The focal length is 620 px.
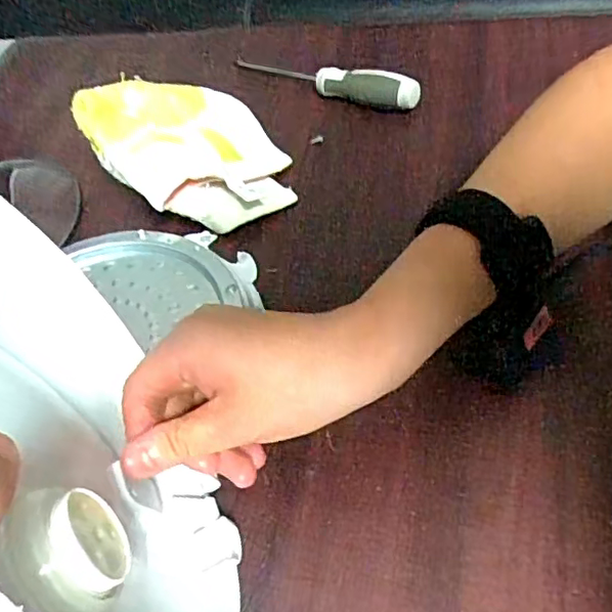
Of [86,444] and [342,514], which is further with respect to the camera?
[342,514]

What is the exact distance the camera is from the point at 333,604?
0.926 ft

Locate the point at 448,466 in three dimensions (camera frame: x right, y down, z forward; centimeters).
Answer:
(7.1, 8.0, 31.2)

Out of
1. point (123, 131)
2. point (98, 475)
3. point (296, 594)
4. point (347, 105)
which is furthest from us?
point (347, 105)

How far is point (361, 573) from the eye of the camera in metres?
0.29

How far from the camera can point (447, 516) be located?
0.986ft

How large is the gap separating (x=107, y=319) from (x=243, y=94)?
33.4 cm

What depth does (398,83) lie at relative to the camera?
0.48 metres

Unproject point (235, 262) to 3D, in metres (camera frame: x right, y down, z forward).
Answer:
(-0.047, -0.029, 0.421)

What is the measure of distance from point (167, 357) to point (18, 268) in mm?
83

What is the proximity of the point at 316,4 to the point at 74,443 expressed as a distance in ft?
1.25

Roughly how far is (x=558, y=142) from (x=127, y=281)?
0.910 feet

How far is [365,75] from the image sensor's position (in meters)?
0.50

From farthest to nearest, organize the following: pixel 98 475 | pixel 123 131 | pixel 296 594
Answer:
pixel 123 131 → pixel 296 594 → pixel 98 475

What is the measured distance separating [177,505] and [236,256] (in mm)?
178

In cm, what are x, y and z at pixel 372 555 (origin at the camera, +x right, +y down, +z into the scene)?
(3.1, 11.7, 29.3)

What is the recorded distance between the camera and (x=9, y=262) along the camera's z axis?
0.917ft

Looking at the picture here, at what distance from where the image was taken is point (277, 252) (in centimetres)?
42.4

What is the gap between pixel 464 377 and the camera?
1.066 ft

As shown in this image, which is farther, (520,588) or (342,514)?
(342,514)

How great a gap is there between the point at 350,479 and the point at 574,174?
191mm

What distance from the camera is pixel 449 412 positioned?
0.32m
